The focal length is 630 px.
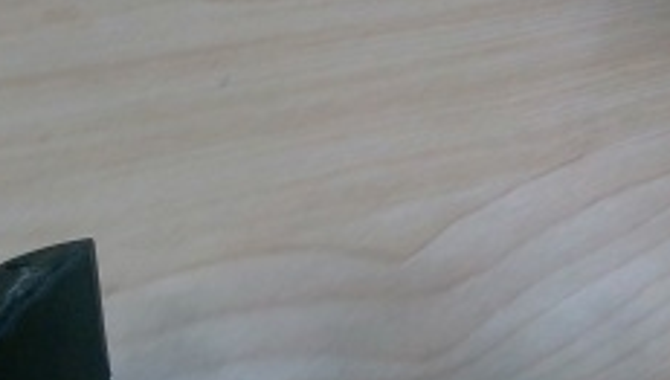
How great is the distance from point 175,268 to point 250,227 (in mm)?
20

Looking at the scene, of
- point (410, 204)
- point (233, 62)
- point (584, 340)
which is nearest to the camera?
point (584, 340)

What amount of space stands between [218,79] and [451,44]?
0.07 m

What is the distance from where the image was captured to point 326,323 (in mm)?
135

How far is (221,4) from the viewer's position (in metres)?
0.20

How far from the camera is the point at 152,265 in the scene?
14.4 centimetres

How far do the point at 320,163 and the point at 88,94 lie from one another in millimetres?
69

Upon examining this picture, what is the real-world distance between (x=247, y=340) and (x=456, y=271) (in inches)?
1.96

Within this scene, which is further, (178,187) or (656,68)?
(656,68)

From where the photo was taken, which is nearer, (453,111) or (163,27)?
(453,111)

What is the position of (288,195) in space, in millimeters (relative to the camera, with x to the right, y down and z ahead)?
(-11, 2, 157)

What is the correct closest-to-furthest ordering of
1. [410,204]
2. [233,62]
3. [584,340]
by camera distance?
[584,340]
[410,204]
[233,62]

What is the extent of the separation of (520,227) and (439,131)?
3.5 centimetres

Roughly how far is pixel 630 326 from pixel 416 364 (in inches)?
1.94

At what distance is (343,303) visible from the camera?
0.454 feet

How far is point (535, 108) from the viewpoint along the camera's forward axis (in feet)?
0.58

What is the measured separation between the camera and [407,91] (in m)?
0.18

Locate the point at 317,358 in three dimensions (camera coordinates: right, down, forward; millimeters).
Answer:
(-4, 36, 130)

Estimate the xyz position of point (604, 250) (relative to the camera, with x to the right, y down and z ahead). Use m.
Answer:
(0.064, 0.015, 0.148)

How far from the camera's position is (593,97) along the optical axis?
180 millimetres

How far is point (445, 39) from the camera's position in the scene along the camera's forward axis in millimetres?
194

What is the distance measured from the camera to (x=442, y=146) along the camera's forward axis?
0.549 feet
